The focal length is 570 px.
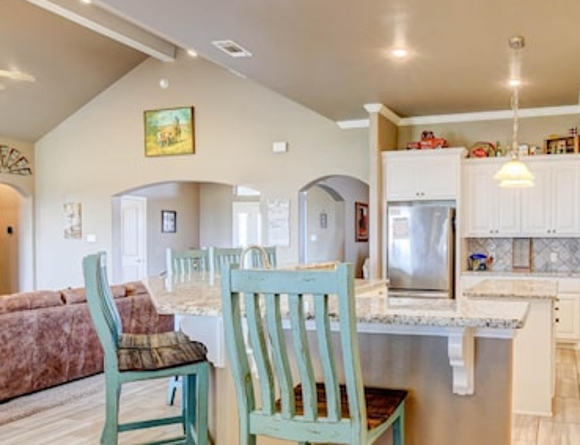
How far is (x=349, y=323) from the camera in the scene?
151cm

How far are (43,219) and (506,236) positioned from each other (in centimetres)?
720

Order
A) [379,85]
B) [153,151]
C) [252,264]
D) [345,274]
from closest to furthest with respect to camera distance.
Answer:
[345,274] < [252,264] < [379,85] < [153,151]

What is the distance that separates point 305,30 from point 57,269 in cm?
679

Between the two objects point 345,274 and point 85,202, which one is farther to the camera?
point 85,202

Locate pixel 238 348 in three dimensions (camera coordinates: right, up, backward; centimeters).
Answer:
(-15, -38, -172)

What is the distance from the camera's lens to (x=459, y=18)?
387 cm

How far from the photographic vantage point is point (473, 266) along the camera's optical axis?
655 centimetres

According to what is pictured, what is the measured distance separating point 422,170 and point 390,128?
29.3 inches

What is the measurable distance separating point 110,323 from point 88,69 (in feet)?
22.6

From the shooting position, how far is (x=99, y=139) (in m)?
9.16

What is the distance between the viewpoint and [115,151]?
29.7 feet

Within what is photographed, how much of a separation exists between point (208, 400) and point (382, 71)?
348 cm

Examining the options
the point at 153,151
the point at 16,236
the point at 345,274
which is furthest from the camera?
the point at 16,236

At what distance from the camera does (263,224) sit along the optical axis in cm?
789

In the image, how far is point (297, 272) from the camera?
1529 millimetres

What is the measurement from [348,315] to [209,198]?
1096 cm

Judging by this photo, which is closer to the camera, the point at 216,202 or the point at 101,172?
the point at 101,172

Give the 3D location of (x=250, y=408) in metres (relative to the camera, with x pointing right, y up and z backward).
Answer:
(-0.12, -0.57, -1.71)

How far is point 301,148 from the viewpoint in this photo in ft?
25.1

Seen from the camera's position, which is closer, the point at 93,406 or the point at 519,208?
the point at 93,406

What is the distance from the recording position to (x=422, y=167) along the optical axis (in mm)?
6375

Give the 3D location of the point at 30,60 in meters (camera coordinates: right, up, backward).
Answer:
(-3.41, 2.13, -7.92)
